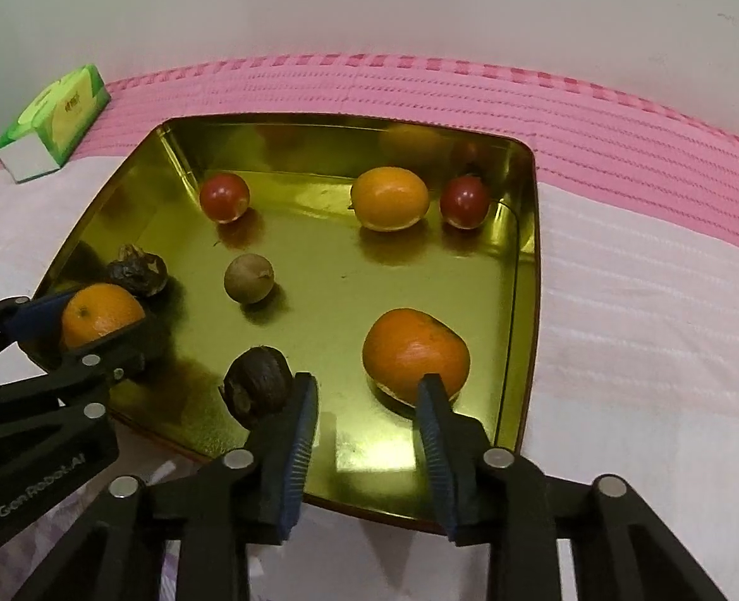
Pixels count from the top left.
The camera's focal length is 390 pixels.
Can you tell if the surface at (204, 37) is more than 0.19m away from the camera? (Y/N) Y
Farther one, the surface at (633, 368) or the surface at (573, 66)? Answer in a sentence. In terms of distance to the camera, between the surface at (633, 368) and the surface at (573, 66) the larger belongs to the surface at (573, 66).
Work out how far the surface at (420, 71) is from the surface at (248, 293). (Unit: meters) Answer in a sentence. Between the surface at (420, 71) and the surface at (248, 293), the distance is 0.249m.
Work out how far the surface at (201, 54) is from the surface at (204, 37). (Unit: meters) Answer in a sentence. distance from the surface at (201, 54) to the surface at (204, 37) is roughly 0.024m
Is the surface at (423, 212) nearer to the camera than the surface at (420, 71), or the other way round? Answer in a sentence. Looking at the surface at (420, 71) and the surface at (423, 212), the camera sits closer to the surface at (423, 212).
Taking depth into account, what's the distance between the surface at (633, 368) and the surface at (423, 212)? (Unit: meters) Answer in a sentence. The 3D distance between the surface at (633, 368) and the surface at (423, 212) comes to 0.135m.
